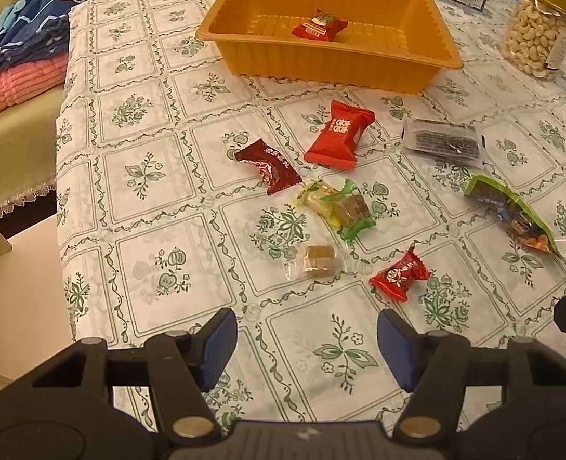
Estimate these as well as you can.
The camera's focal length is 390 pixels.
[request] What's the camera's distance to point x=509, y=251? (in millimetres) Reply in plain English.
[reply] Relative to the camera, point x=509, y=251 sits at a depth of 288 millimetres.
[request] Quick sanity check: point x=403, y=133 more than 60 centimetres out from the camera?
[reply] no
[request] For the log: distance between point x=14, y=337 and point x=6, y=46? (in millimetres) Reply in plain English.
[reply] The straight-line distance between point x=14, y=337 and point x=6, y=46 is 824 millimetres.
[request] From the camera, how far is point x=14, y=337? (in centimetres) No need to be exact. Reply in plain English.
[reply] From where the picture was taken, point x=14, y=337 is about 56 centimetres away.
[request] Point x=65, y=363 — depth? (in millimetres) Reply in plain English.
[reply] Measured from the camera, point x=65, y=363 is 79 millimetres away.
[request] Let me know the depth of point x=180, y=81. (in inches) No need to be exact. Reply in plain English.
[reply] In camera coordinates, point x=180, y=81 has a depth of 16 inches.
